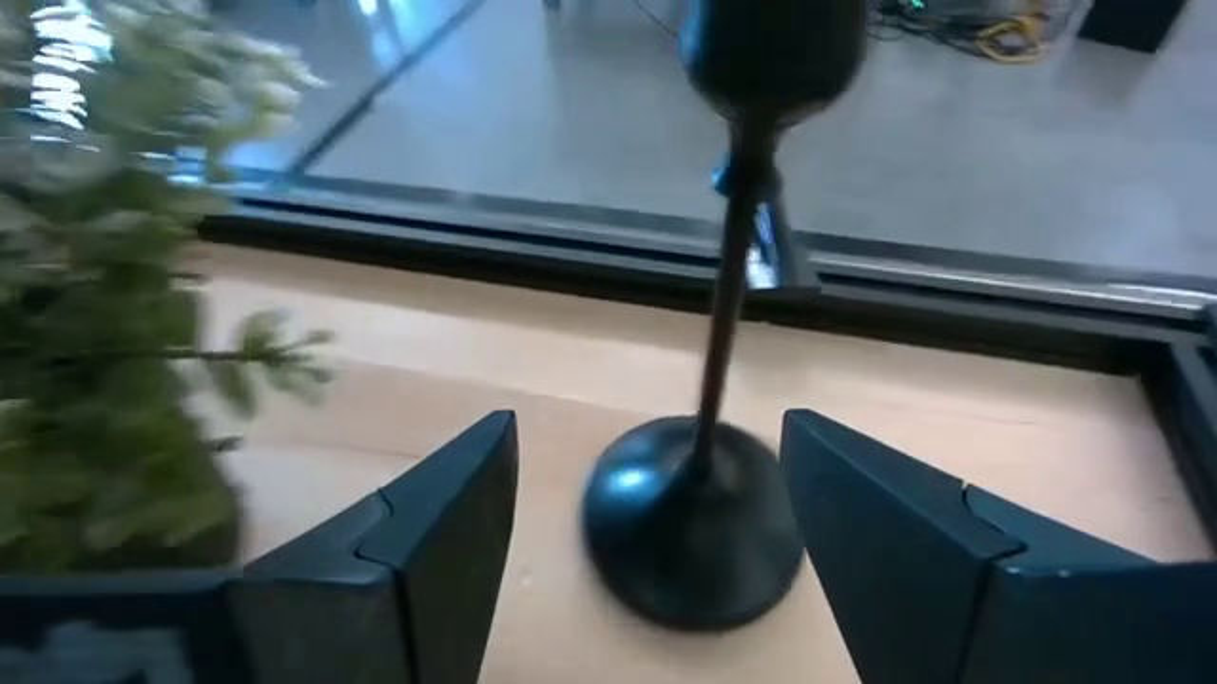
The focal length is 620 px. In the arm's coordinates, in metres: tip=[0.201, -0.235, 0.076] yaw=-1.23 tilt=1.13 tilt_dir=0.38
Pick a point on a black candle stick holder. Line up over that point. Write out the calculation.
Black candle stick holder: at (695, 527)
Spot straight below the gripper: (670, 618)
Error right in the image ≈ 0.008 m
Error up in the image ≈ 0.024 m
Image right, in the arm's axes = (cos(yaw), sin(yaw)) = (cos(-1.23), sin(-1.23)) = (0.334, -0.942)
Image up, in the arm's axes = (-sin(yaw), cos(yaw)) = (0.942, 0.334)
Move = error right * image right + error up * image up = 0.008 * (0.334, -0.942) + 0.024 * (0.942, 0.334) = (0.025, 0.000) m
New position = tip + move = (0.201, -0.235) + (0.025, 0.000) = (0.226, -0.235) m
Length of the move = sqrt(0.025^2 + 0.000^2) = 0.025 m
Lined up already (within 0.02 m)? 0.025 >= 0.02, so no
